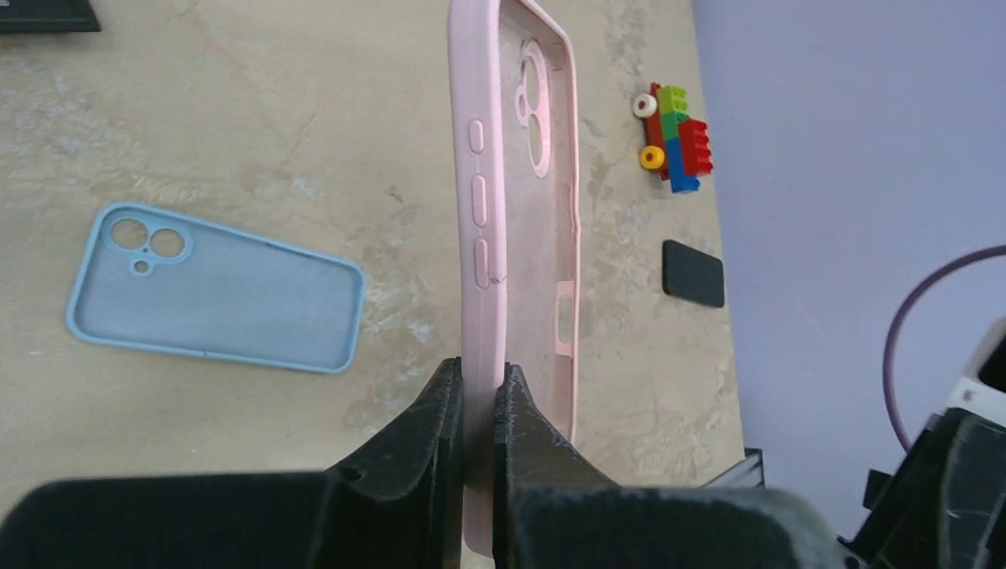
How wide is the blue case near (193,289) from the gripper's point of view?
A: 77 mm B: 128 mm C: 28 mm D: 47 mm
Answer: A
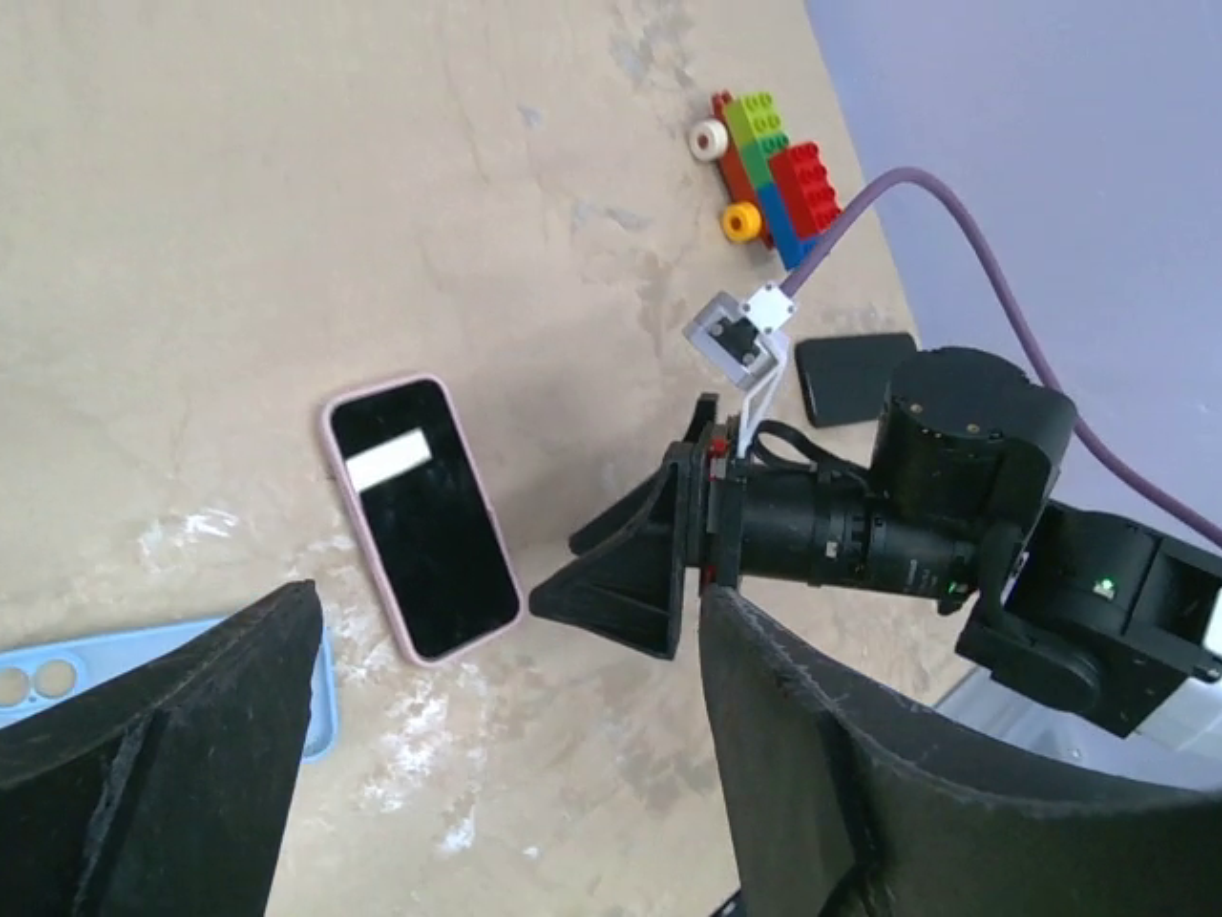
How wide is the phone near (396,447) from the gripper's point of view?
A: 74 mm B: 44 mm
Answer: A
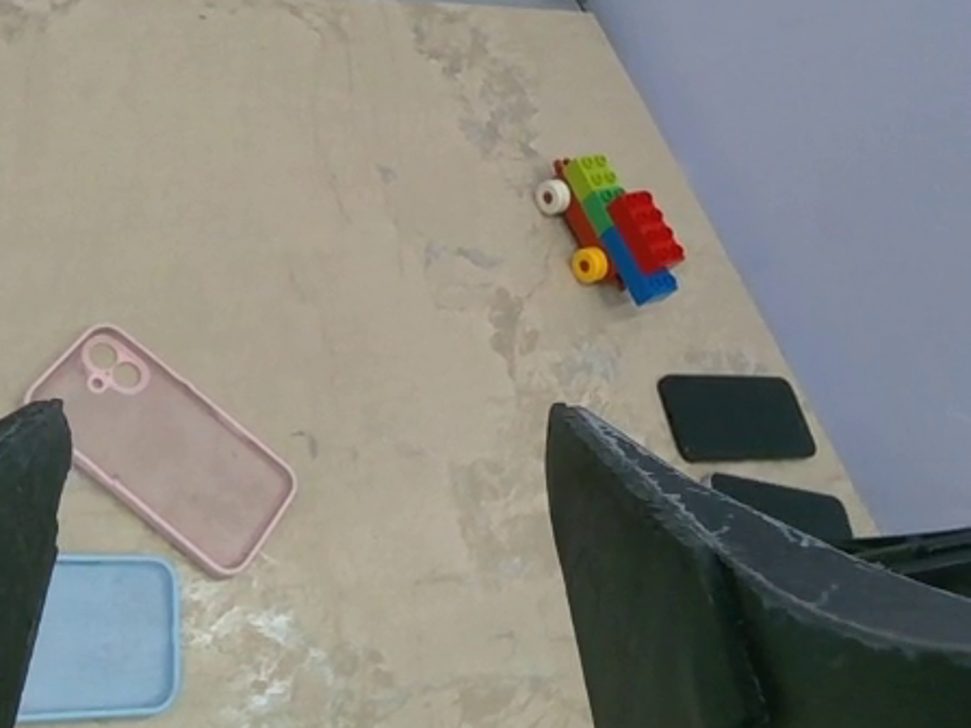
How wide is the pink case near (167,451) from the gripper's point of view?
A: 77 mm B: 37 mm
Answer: A
